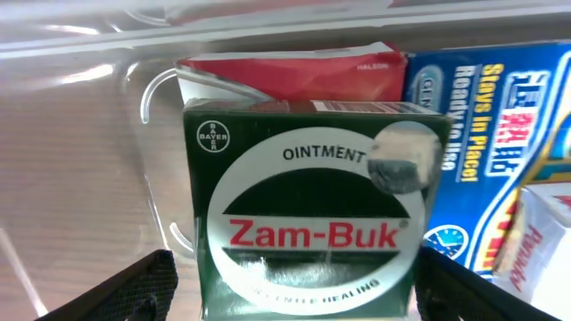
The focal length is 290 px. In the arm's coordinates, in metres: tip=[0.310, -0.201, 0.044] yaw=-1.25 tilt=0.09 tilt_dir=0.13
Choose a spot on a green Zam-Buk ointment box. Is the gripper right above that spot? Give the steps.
Green Zam-Buk ointment box: pixel (311, 222)
Going straight down, the gripper lands at: (284, 263)
Gap right in the image ≈ 0.007 m
Gap up in the image ≈ 0.023 m
Image right, in the arm's axes = (cos(yaw), sin(yaw)) = (cos(-1.25), sin(-1.25)) = (0.315, -0.949)
Image up, in the arm's axes = (-sin(yaw), cos(yaw)) = (0.949, 0.315)
Move = gap right × image right + gap up × image up = 0.007 × (0.315, -0.949) + 0.023 × (0.949, 0.315) = (0.024, 0.001) m
Target = tip + move = (0.310, -0.201) + (0.024, 0.001) = (0.334, -0.200) m
Length of the move = √(0.024² + 0.001²) = 0.024 m
Lined up (within 0.02 m)? 0.024 ≥ 0.02, so no
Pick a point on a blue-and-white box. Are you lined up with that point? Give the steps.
Blue-and-white box: pixel (486, 116)
Going straight down, the gripper lands at: (284, 263)
Gap right in the image ≈ 0.070 m
Gap up in the image ≈ 0.045 m
Image right, in the arm's axes = (cos(yaw), sin(yaw)) = (cos(-1.25), sin(-1.25)) = (0.315, -0.949)
Image up, in the arm's axes = (-sin(yaw), cos(yaw)) = (0.949, 0.315)
Move = gap right × image right + gap up × image up = 0.070 × (0.315, -0.949) + 0.045 × (0.949, 0.315) = (0.065, -0.052) m
Target = tip + move = (0.310, -0.201) + (0.065, -0.052) = (0.375, -0.253) m
Length of the move = √(0.065² + (-0.052)²) = 0.083 m
Lined up (within 0.02 m)? 0.083 ≥ 0.02, so no
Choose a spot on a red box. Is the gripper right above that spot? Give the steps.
Red box: pixel (294, 72)
Going straight down, the gripper lands at: (284, 263)
Gap right in the image ≈ 0.003 m
Gap up in the image ≈ 0.059 m
Image right, in the arm's axes = (cos(yaw), sin(yaw)) = (cos(-1.25), sin(-1.25)) = (0.315, -0.949)
Image up, in the arm's axes = (-sin(yaw), cos(yaw)) = (0.949, 0.315)
Move = gap right × image right + gap up × image up = 0.003 × (0.315, -0.949) + 0.059 × (0.949, 0.315) = (0.057, 0.016) m
Target = tip + move = (0.310, -0.201) + (0.057, 0.016) = (0.367, -0.185) m
Length of the move = √(0.057² + 0.016²) = 0.059 m
Lined up (within 0.02 m)? 0.059 ≥ 0.02, so no
